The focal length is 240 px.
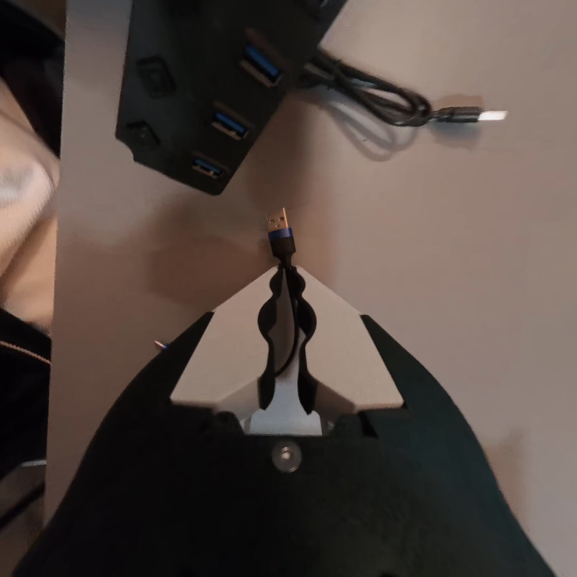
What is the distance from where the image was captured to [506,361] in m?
0.173

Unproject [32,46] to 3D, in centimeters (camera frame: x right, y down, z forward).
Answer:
(-25.7, -24.3, 24.3)

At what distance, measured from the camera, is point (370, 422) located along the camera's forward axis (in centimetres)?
6.0

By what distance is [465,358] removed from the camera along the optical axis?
6.82 inches

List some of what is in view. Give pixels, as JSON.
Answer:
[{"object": "USB cable", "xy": [280, 237]}]

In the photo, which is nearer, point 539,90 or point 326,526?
point 326,526

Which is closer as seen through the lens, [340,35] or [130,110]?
[130,110]

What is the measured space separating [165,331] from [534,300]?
263 millimetres

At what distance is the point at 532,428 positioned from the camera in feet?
0.571

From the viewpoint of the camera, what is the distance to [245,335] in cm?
8.4

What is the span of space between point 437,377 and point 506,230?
115 millimetres

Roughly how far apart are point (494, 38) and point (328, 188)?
0.499ft

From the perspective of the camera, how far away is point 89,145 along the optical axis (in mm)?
167

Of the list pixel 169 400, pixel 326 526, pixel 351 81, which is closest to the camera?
pixel 326 526

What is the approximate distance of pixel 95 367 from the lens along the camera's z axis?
0.172m

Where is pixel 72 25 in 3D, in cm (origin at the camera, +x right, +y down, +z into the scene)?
(-14.6, -17.7, 16.3)

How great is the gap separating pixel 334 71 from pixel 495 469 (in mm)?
295

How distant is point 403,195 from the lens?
0.557 feet
